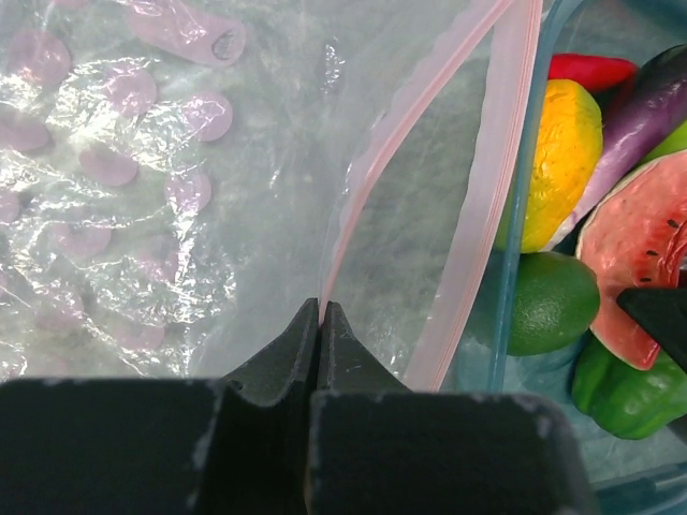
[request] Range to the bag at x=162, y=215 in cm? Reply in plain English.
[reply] 23.0 cm from the camera.
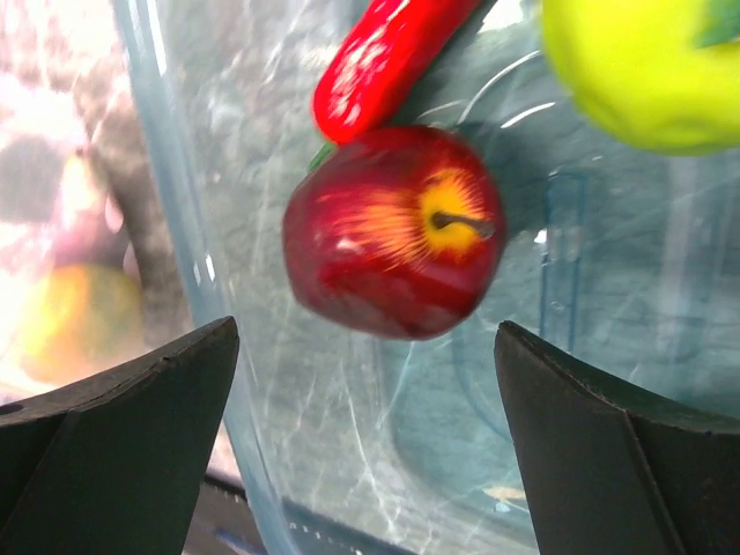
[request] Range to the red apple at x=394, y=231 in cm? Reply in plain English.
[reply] 12.9 cm from the camera.
